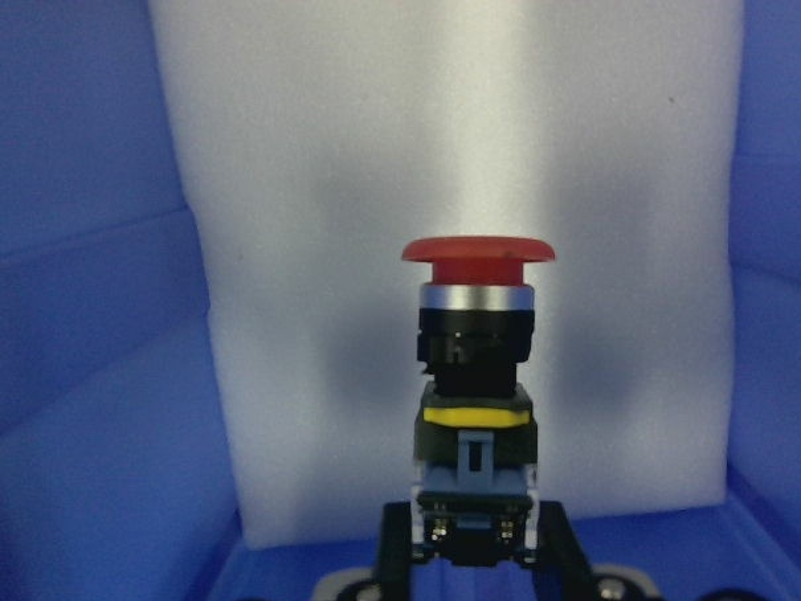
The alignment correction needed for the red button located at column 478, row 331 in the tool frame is 0 millimeters right and 57 millimeters up.
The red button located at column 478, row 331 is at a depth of 139 millimeters.
